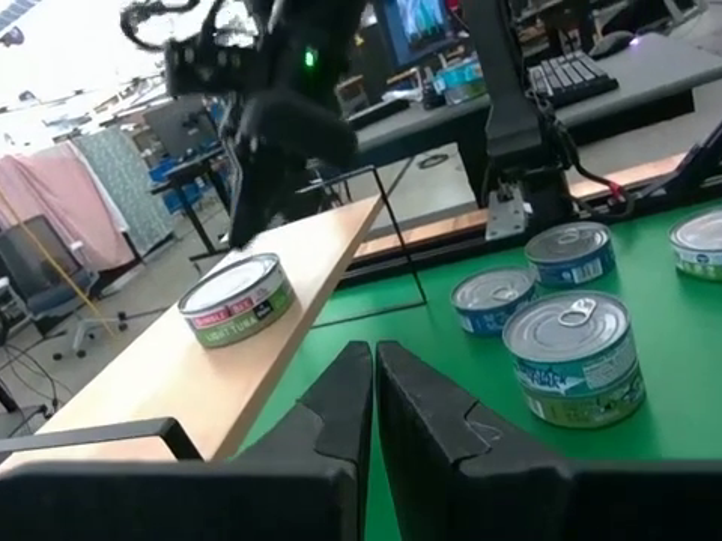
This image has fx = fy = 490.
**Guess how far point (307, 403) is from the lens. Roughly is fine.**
0.07 m

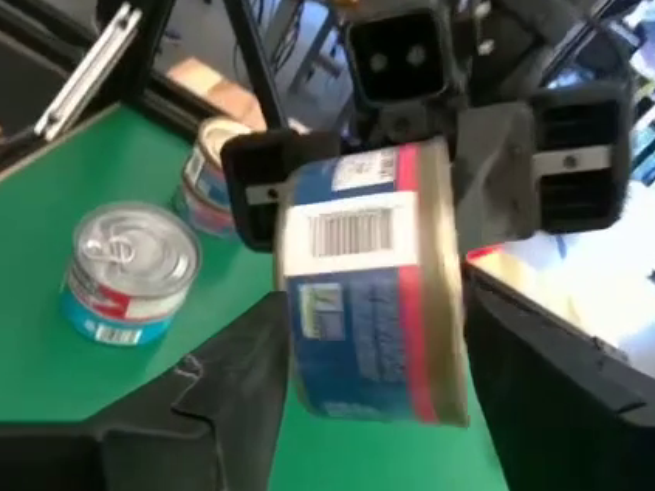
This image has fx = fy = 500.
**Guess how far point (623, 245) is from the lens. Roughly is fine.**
3.69 m

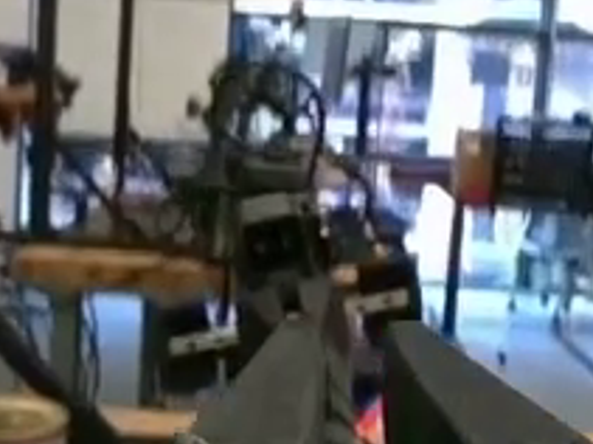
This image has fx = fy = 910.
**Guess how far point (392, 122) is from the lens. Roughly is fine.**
3.95 m

